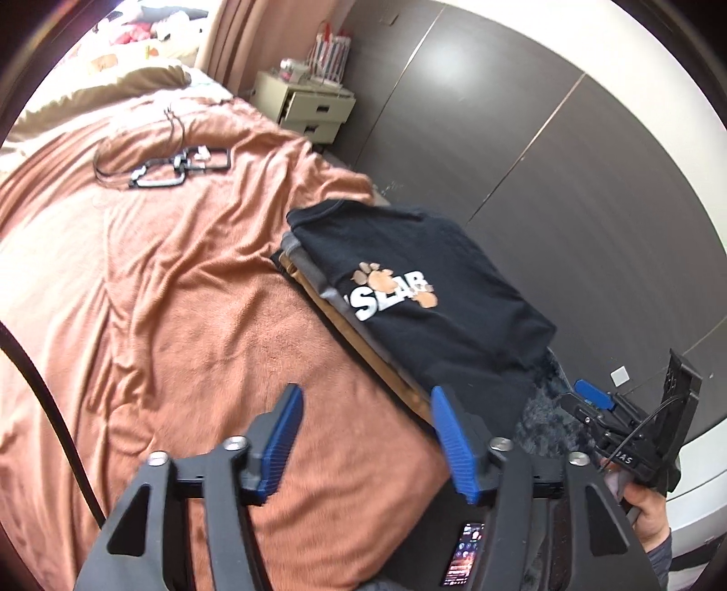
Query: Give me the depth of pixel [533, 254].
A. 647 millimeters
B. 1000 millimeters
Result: B
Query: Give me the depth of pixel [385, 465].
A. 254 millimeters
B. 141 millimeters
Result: A
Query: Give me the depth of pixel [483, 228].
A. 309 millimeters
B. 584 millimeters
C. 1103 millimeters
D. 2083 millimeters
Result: C
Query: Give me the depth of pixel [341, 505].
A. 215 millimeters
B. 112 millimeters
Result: A
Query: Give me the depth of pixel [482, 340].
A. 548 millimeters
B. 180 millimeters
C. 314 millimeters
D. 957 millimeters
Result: C
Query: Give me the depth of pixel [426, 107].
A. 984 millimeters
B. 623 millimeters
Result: A
